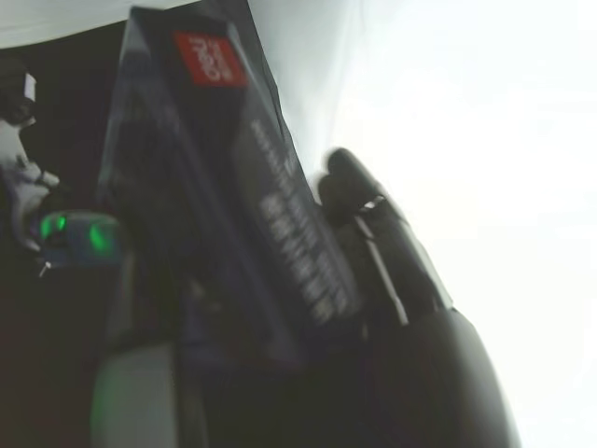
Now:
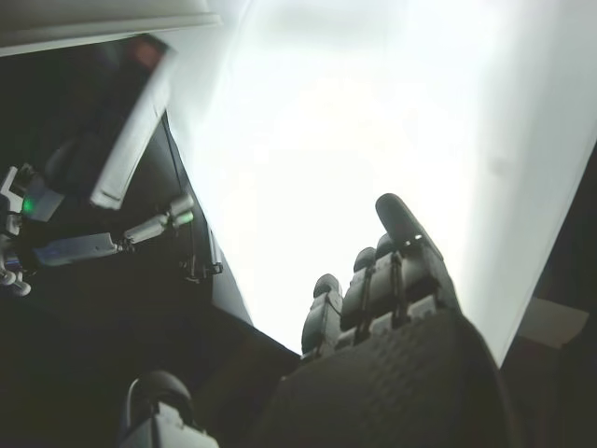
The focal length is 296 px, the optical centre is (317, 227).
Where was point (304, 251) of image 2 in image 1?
[456, 284]
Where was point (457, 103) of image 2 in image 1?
out of view
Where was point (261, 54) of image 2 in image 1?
out of view
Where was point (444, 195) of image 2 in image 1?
out of view
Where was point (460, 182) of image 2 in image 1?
out of view
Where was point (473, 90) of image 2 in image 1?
out of view
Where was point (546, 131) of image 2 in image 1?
out of view
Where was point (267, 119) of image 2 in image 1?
[415, 87]
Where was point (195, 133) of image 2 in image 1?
[310, 120]
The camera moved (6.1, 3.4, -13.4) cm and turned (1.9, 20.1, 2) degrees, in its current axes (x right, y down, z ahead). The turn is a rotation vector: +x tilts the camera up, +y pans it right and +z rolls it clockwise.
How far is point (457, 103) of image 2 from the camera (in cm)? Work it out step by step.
Match in image 1: out of view, so can't triangulate
Depth ≈ 28.9 cm
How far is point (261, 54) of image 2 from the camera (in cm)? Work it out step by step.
Match in image 1: out of view, so can't triangulate
Depth ≈ 38.3 cm
